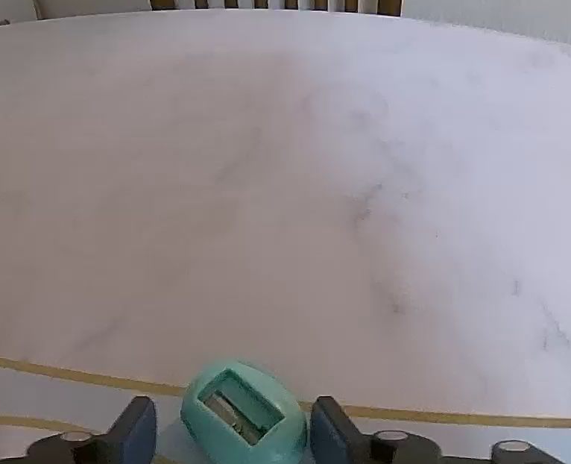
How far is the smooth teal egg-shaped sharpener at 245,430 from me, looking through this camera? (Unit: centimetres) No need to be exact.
15cm.
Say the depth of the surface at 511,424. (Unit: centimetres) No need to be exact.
16cm.
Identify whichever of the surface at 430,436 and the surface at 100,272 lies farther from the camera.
The surface at 100,272.
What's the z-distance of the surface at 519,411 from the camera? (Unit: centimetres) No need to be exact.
16cm.
